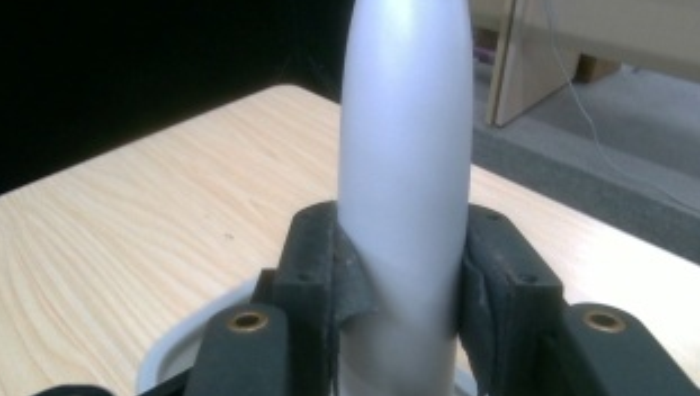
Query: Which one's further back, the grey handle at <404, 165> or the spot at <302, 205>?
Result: the spot at <302, 205>
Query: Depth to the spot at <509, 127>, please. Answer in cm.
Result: 171.8 cm
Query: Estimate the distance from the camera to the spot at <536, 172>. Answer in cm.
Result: 151.1 cm
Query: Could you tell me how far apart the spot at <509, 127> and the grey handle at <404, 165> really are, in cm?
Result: 174.1 cm
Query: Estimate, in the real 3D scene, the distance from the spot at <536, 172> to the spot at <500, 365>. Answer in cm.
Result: 154.3 cm
